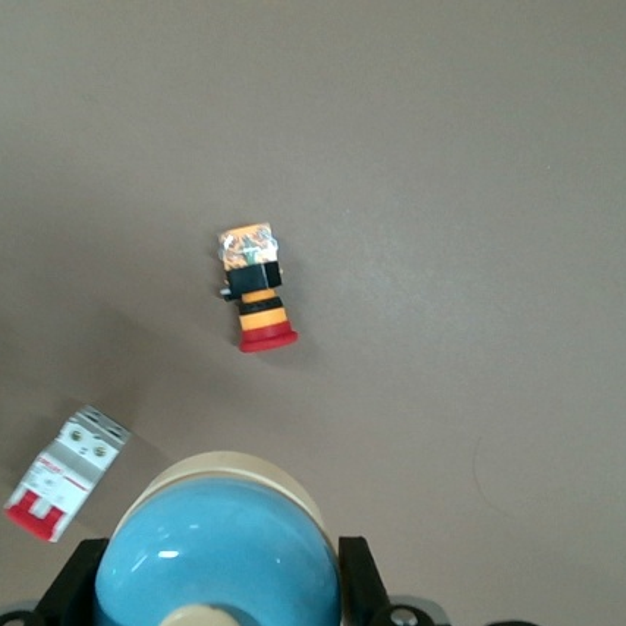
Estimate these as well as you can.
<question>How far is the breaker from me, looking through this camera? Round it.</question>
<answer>33 cm</answer>
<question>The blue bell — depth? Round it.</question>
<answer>12 cm</answer>
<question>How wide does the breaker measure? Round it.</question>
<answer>4 cm</answer>
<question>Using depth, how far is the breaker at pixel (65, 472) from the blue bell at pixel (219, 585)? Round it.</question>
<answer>24 cm</answer>
